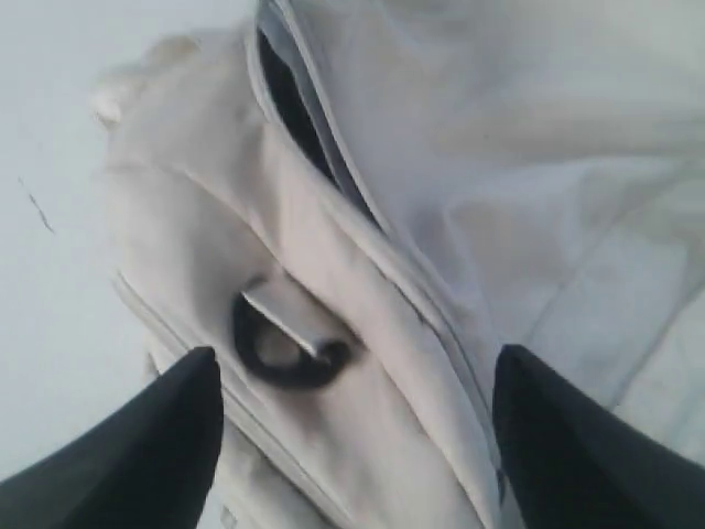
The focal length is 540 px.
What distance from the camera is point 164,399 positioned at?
0.301ft

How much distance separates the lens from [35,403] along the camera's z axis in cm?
31.8

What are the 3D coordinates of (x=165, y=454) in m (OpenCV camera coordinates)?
(-0.029, 0.034, 0.087)

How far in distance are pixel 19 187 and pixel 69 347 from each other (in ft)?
0.380

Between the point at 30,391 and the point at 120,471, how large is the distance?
0.298 m

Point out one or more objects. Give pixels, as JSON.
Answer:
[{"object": "dark ring", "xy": [289, 349]}]

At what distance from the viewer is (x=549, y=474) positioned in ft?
0.298

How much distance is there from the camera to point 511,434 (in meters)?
0.108

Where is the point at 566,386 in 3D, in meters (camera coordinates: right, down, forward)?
(0.037, 0.025, 0.094)

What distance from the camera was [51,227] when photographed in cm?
35.8

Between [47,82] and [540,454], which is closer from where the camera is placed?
[540,454]

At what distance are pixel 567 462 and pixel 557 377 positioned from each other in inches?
0.67

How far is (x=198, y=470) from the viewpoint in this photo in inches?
4.04

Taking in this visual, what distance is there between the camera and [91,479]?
7.0 centimetres

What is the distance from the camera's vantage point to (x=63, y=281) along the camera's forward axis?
1.138ft

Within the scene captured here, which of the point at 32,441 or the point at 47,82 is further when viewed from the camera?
the point at 47,82

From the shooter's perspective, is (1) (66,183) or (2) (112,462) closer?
(2) (112,462)

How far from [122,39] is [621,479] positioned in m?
0.449
